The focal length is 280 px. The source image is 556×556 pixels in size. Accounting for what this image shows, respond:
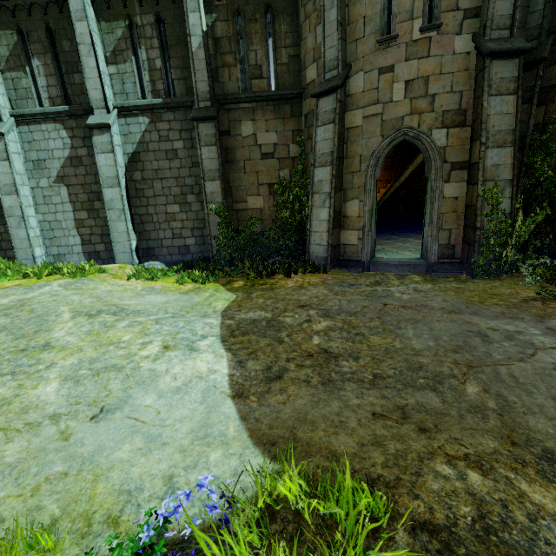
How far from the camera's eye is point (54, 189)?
10.4 metres

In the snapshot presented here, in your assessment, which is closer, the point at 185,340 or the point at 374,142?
the point at 185,340

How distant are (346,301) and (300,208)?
5085mm

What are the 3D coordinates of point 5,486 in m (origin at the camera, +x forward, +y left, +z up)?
(2.17, 2.13, -1.63)

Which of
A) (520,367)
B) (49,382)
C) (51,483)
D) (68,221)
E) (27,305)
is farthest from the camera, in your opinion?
(68,221)

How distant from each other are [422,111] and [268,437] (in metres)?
8.62

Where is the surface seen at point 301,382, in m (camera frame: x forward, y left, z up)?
(3.46, -0.30, -1.30)

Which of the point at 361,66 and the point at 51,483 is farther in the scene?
the point at 361,66

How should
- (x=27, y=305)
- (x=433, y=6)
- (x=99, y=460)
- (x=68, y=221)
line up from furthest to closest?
(x=68, y=221) > (x=433, y=6) > (x=27, y=305) > (x=99, y=460)

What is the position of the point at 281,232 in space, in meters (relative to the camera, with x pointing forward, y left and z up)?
(10.43, -0.15, 1.71)

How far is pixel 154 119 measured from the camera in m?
9.93

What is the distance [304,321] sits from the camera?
5.34m

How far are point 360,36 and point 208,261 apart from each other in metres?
8.31

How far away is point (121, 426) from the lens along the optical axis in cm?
281

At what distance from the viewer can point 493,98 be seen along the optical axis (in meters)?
6.69

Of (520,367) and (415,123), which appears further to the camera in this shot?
(415,123)

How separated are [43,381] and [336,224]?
26.0ft

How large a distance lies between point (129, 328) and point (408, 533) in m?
4.44

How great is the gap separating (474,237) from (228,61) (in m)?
9.62

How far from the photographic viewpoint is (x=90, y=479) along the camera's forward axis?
7.46 ft

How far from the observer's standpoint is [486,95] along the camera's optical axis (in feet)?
21.8

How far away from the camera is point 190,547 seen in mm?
1893

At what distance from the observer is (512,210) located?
7070 millimetres
